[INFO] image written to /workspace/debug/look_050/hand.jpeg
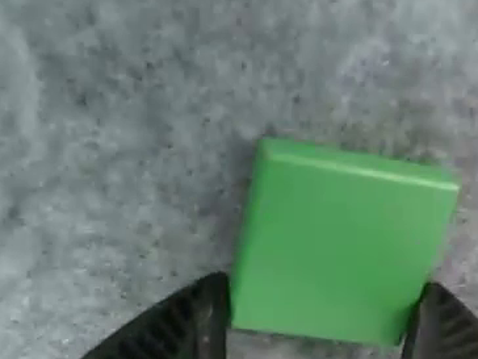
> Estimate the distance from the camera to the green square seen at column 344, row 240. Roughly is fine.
10 cm
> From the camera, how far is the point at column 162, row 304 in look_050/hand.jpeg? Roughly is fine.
11 cm
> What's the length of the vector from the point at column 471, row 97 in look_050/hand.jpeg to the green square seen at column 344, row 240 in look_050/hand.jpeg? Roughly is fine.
3 cm
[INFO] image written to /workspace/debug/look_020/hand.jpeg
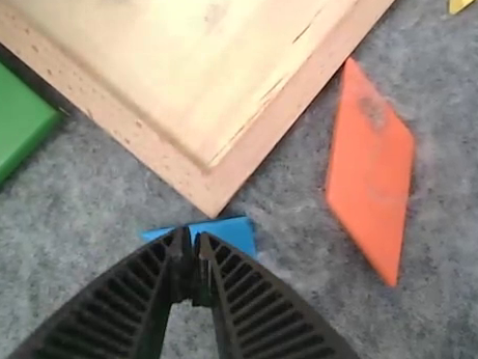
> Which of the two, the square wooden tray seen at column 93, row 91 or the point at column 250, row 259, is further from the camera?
The square wooden tray seen at column 93, row 91
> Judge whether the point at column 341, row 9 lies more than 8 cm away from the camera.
Yes
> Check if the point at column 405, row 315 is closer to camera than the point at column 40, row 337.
No
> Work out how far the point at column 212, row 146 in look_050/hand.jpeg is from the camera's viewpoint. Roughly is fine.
11 cm
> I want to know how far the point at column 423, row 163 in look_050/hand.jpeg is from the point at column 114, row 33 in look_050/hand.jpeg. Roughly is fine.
6 cm
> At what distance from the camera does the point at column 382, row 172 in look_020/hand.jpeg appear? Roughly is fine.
15 cm
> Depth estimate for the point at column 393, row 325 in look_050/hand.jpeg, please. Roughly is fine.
11 cm
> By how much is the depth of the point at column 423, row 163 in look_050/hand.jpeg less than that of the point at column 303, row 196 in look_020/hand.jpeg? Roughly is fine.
5 cm
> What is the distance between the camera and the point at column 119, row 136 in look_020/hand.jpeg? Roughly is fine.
14 cm
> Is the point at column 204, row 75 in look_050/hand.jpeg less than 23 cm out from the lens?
Yes
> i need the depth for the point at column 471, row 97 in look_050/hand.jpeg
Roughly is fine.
11 cm
